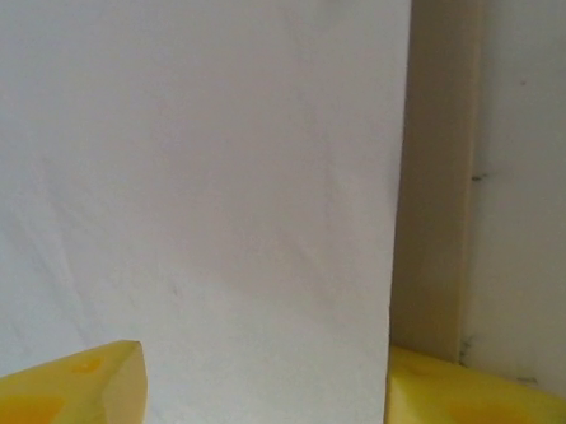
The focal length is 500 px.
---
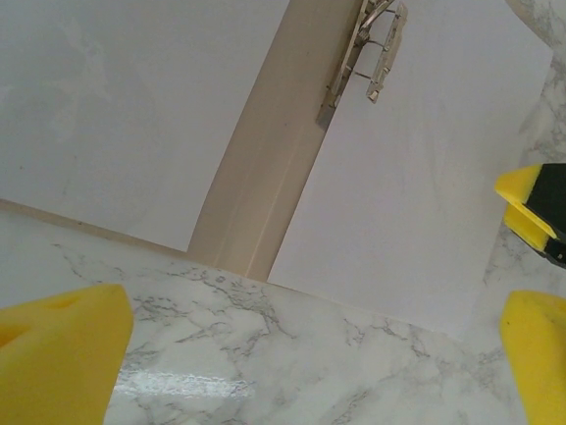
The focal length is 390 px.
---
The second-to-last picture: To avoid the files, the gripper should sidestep right.
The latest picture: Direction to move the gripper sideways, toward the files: right.
